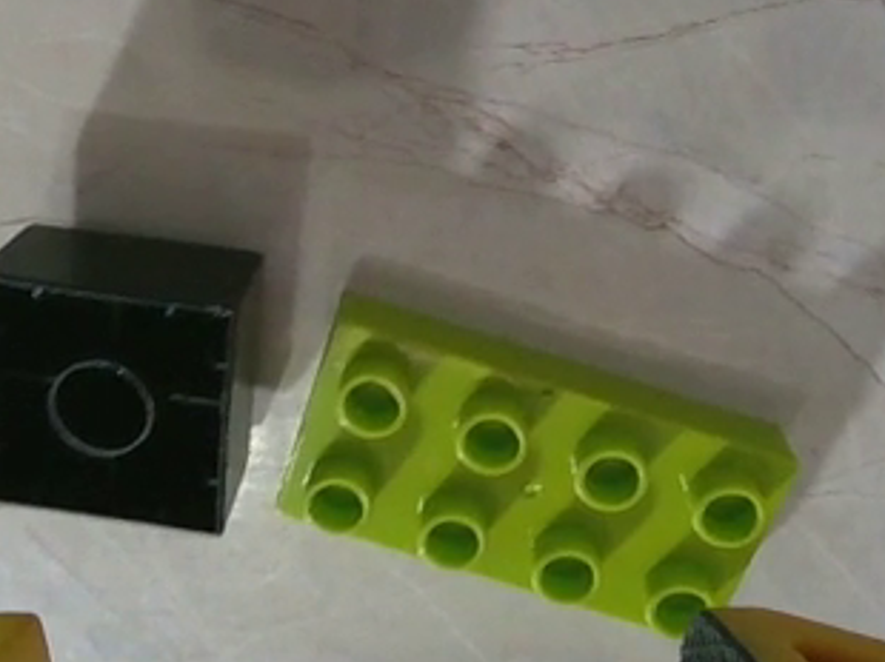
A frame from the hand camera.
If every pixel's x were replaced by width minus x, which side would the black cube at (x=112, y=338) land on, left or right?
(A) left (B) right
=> B
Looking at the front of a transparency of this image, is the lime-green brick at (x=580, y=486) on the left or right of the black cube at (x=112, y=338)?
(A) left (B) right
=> B
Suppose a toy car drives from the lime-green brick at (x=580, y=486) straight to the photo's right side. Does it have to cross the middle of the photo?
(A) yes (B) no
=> B
